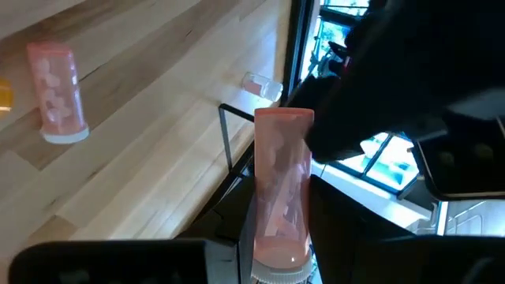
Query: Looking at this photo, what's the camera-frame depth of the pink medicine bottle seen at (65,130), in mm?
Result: Its depth is about 171 mm.
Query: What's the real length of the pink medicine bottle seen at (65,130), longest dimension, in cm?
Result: My estimate is 6.5 cm.
